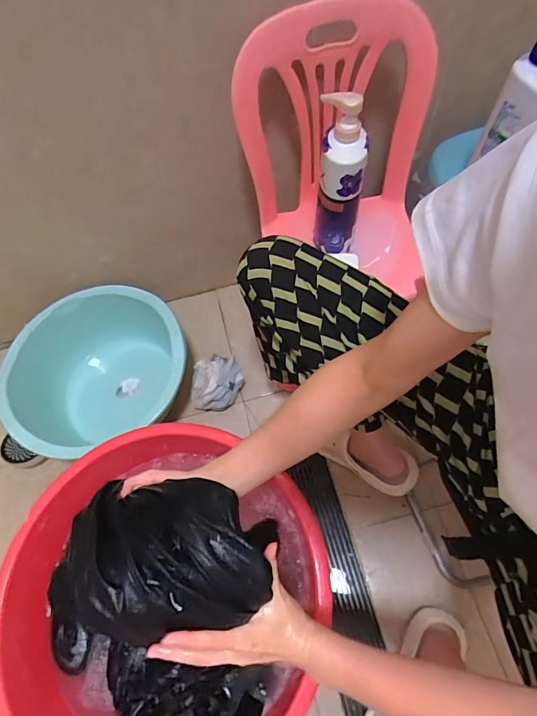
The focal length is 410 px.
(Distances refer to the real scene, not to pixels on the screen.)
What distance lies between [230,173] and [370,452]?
61.6cm

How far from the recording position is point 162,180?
768 mm

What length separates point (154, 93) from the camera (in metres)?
0.690

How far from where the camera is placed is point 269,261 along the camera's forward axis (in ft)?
1.798

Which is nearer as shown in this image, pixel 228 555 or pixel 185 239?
pixel 228 555

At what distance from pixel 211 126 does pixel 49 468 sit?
2.563 feet

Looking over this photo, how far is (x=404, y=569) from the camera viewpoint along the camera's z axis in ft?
2.566

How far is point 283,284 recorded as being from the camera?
0.544 meters

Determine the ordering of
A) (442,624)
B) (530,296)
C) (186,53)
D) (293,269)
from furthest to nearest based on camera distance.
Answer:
1. (442,624)
2. (186,53)
3. (293,269)
4. (530,296)

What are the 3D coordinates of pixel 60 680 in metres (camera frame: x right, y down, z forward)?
(-0.328, 0.509, 0.652)

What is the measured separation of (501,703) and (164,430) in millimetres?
554

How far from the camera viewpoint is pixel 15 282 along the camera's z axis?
90.9 centimetres

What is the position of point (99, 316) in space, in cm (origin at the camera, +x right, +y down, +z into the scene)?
(-36.7, -9.1, 90.0)

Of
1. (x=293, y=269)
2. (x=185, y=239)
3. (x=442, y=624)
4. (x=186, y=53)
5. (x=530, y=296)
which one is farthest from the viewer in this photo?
(x=185, y=239)

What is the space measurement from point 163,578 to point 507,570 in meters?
0.404

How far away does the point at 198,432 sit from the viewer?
72.0 centimetres

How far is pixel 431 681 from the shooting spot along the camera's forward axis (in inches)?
14.31

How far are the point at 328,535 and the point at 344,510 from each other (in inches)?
2.30

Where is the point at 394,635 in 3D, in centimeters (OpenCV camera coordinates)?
(22.1, 48.8, 72.6)

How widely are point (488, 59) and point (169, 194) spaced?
0.625 m

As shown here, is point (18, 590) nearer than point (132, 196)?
Yes

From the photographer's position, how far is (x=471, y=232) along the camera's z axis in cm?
28.4

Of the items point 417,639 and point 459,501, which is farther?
point 417,639
